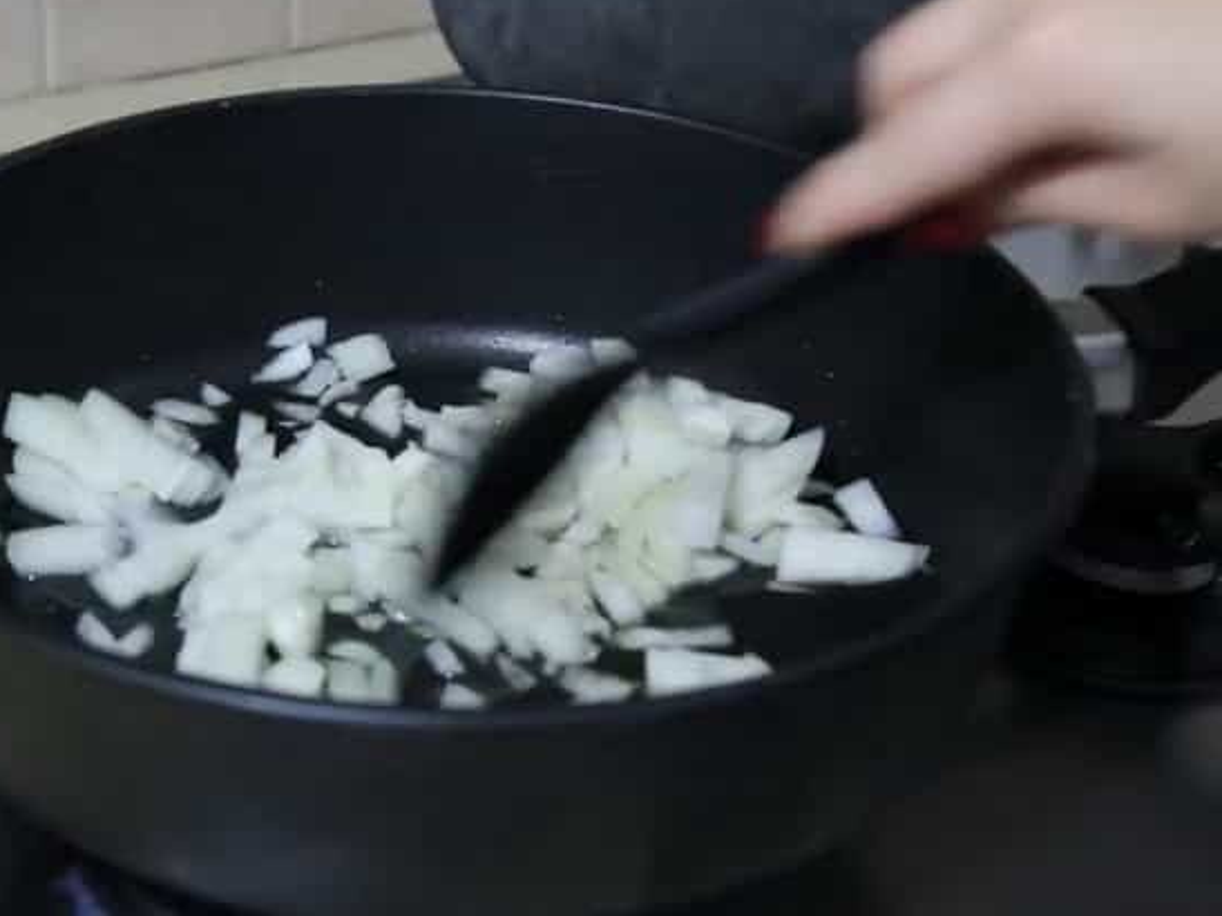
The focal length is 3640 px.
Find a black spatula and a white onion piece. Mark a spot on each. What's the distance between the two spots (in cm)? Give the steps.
Black spatula: pixel (593, 394), depth ≈ 78.1 cm
White onion piece: pixel (845, 559), depth ≈ 84.6 cm
Gap across the image ≈ 7.3 cm
Depth gap = 84.6 - 78.1 = 6.5 cm
Distance = sqrt(gap across the image^2 + depth gap^2) = sqrt(7.3^2 + 6.5^2) = 9.8 cm
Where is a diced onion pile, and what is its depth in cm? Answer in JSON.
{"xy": [392, 506], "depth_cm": 85.7}
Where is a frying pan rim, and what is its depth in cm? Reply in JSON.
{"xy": [363, 711], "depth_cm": 67.1}
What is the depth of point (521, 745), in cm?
67.5
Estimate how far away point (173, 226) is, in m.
0.92
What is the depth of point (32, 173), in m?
0.88
